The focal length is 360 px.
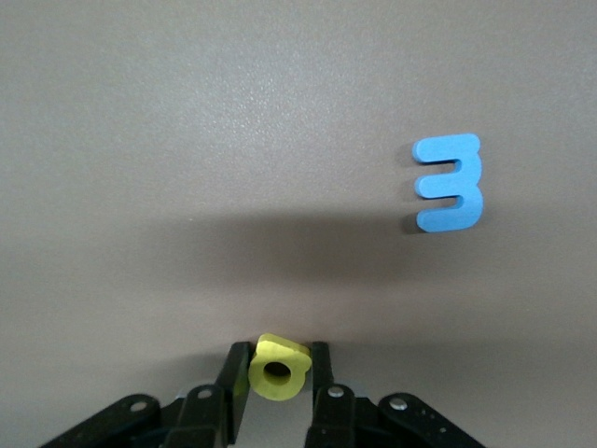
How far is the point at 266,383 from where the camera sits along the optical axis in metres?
0.150

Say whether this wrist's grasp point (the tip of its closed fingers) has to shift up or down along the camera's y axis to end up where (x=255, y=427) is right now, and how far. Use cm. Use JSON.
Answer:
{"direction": "down", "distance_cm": 2.7}

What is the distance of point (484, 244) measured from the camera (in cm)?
14.7

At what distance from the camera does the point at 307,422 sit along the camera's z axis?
159 mm

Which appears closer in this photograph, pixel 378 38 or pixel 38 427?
pixel 378 38

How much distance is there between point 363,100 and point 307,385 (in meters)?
0.121

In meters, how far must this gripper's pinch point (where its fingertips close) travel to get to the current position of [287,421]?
0.024

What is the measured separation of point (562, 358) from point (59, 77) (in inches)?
9.35

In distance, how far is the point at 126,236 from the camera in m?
0.149

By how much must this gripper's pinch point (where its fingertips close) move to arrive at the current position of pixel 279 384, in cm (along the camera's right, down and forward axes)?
(0.1, 0.3, -1.4)

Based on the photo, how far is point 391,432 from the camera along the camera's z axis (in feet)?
0.339

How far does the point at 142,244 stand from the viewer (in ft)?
0.489

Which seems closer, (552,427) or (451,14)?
(451,14)

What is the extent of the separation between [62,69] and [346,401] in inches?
6.33

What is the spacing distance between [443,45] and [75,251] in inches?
6.66

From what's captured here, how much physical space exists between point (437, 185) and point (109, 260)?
0.136 metres

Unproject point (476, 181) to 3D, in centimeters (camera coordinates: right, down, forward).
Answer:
(6.6, -1.8, 13.7)

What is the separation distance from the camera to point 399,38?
0.137 m

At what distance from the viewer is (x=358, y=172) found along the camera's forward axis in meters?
0.144

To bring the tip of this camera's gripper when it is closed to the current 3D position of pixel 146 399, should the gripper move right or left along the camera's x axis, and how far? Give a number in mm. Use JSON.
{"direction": "left", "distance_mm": 38}

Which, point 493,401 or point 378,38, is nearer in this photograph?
point 378,38

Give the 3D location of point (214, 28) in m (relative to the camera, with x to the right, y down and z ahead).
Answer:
(-0.033, -0.076, 0.137)

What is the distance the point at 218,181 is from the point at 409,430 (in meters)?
0.108

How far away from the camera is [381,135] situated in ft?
0.466

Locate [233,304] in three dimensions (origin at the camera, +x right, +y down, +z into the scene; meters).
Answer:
(-0.028, 0.032, 0.152)
